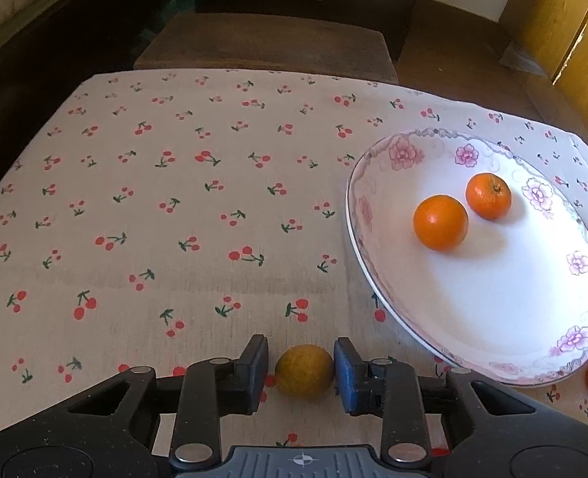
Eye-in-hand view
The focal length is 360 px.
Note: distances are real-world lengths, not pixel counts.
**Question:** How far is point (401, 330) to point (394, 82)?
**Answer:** 26.8 cm

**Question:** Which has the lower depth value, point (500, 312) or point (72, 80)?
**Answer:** Point (500, 312)

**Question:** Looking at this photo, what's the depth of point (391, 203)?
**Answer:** 22.5 cm

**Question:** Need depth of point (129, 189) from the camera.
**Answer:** 22.2 cm

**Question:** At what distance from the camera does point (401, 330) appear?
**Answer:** 18.5 cm

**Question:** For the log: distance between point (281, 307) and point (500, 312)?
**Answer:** 13.2 cm

